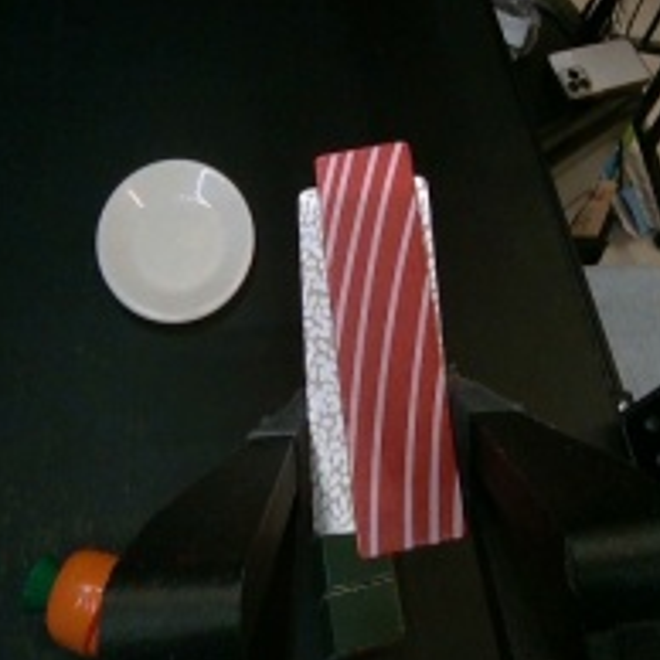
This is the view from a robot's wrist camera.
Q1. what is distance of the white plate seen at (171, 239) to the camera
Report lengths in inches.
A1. 14.7in

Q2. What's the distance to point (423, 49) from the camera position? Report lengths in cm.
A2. 49.6cm

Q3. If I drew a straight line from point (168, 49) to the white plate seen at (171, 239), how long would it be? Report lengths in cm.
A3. 15.1cm

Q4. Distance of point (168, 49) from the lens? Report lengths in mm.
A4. 448mm

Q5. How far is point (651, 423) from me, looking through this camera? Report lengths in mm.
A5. 340mm

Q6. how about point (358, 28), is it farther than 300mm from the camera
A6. Yes

